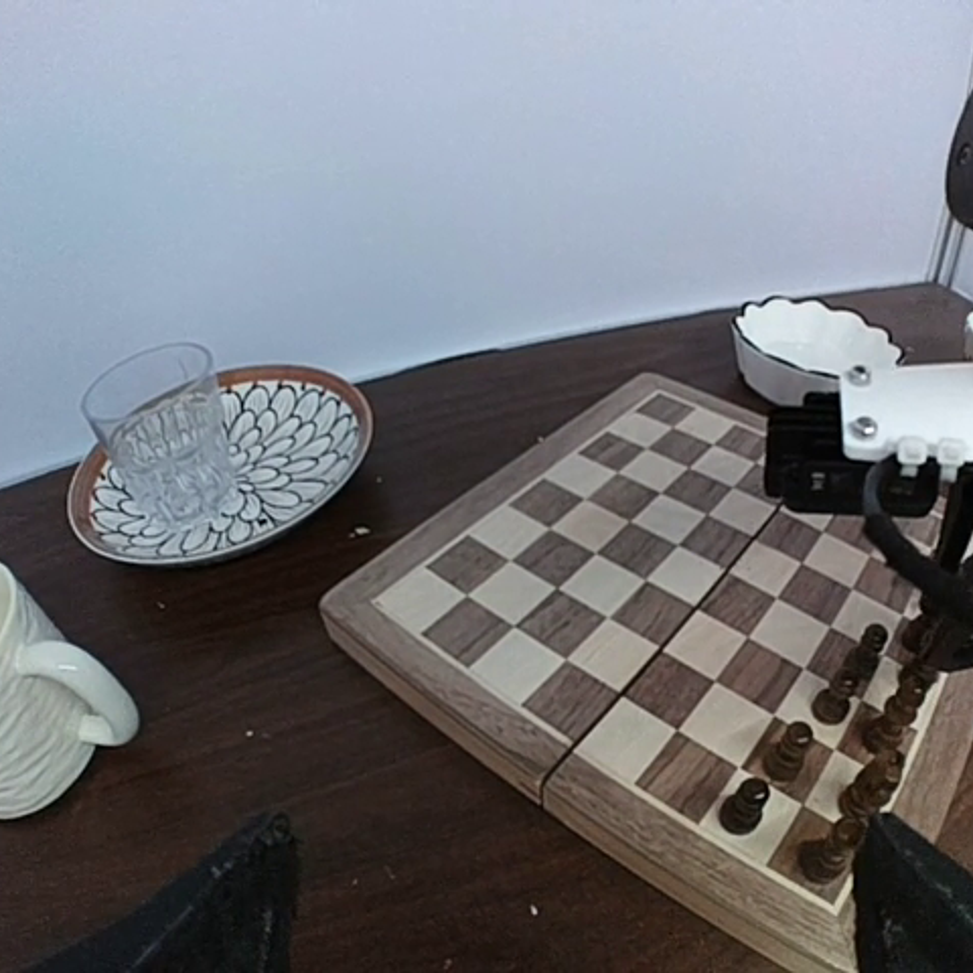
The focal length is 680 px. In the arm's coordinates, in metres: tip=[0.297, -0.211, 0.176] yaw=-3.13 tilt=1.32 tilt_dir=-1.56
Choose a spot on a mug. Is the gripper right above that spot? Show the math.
Mug: pixel (11, 708)
Spot straight below the gripper: below the image
Gap right in the image ≈ -0.234 m
Gap up in the image ≈ 0.070 m
Image right, in the arm's axes = (cos(yaw), sin(yaw)) = (cos(-3.13), sin(-3.13)) = (-1.000, -0.012)
Image up, in the arm's axes = (-sin(yaw), cos(yaw)) = (0.012, -1.000)
Move = gap right · image right + gap up · image up = -0.234 · (-1.000, -0.012) + 0.070 · (0.012, -1.000) = (0.235, -0.067) m
Target = tip + move = (0.297, -0.211) + (0.235, -0.067) = (0.532, -0.278) m
Distance to move = √(0.235² + (-0.067)²) = 0.244 m
Lined up (within 0.02 m)? 0.244 ≥ 0.02, so no
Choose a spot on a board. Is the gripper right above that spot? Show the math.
Board: pixel (609, 619)
Spot straight below the gripper: below the image
Gap right in the image ≈ 0.016 m
Gap up in the image ≈ 0.170 m
Image right, in the arm's axes = (cos(yaw), sin(yaw)) = (cos(-3.13), sin(-3.13)) = (-1.000, -0.012)
Image up, in the arm's axes = (-sin(yaw), cos(yaw)) = (0.012, -1.000)
Move = gap right · image right + gap up · image up = 0.016 · (-1.000, -0.012) + 0.170 · (0.012, -1.000) = (-0.014, -0.170) m
Target = tip + move = (0.297, -0.211) + (-0.014, -0.170) = (0.283, -0.381) m
Distance to move = √((-0.014)² + (-0.170)²) = 0.171 m
Lined up (within 0.02 m)? 0.171 ≥ 0.02, so no
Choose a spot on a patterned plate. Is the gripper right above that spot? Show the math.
Patterned plate: pixel (298, 424)
Spot straight below the gripper: below the image
Gap right in the image ≈ -0.193 m
Gap up in the image ≈ 0.344 m
Image right, in the arm's axes = (cos(yaw), sin(yaw)) = (cos(-3.13), sin(-3.13)) = (-1.000, -0.012)
Image up, in the arm's axes = (-sin(yaw), cos(yaw)) = (0.012, -1.000)
Move = gap right · image right + gap up · image up = -0.193 · (-1.000, -0.012) + 0.344 · (0.012, -1.000) = (0.197, -0.342) m
Target = tip + move = (0.297, -0.211) + (0.197, -0.342) = (0.494, -0.553) m
Distance to move = √(0.197² + (-0.342)²) = 0.395 m
Lined up (within 0.02 m)? 0.395 ≥ 0.02, so no
